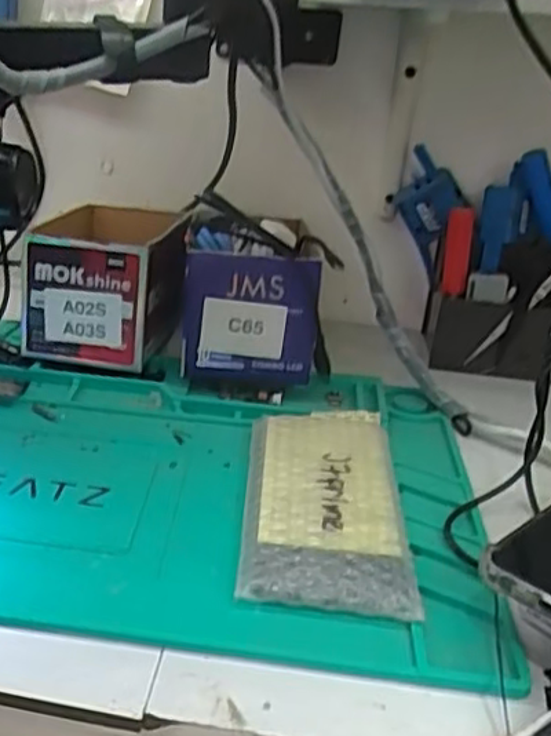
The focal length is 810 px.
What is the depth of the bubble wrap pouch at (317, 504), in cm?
47.0
